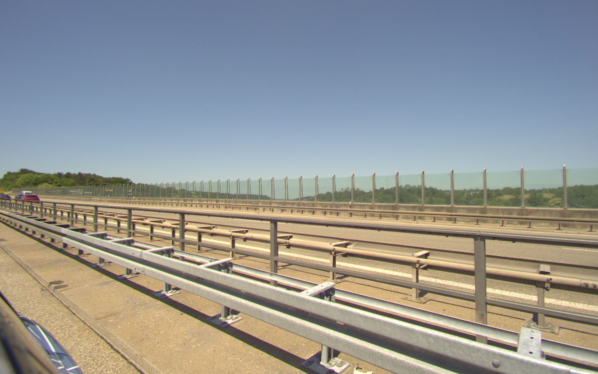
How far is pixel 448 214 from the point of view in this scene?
20719mm

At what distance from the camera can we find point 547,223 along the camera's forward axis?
60.1 ft

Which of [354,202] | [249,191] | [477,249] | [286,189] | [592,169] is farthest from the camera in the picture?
[249,191]

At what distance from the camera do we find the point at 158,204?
48105 mm

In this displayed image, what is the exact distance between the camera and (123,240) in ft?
31.1

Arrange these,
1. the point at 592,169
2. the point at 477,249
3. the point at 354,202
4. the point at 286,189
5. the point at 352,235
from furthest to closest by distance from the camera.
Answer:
the point at 286,189 → the point at 354,202 → the point at 592,169 → the point at 352,235 → the point at 477,249

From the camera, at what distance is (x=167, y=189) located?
48.9 metres

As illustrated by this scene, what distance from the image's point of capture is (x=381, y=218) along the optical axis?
2505 cm

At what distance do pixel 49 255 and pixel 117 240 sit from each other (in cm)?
254

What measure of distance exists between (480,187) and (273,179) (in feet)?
63.5

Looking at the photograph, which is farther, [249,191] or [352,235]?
[249,191]

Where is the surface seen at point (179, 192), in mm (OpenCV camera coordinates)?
(-17870, 745, 46267)

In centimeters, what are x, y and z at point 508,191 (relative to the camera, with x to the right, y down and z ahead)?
(1317, 30, 1984)

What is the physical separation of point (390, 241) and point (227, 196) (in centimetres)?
2969

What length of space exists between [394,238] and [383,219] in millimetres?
11778

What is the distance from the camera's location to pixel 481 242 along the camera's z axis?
452 inches

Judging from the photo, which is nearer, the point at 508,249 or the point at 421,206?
the point at 508,249

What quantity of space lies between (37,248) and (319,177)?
2360cm

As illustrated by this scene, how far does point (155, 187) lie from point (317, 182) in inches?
1337

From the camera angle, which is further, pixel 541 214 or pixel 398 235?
pixel 541 214

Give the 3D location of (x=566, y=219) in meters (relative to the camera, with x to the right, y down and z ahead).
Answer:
(14.31, 1.70, 16.92)

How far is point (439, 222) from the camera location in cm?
2132

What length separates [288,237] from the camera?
11.9 m
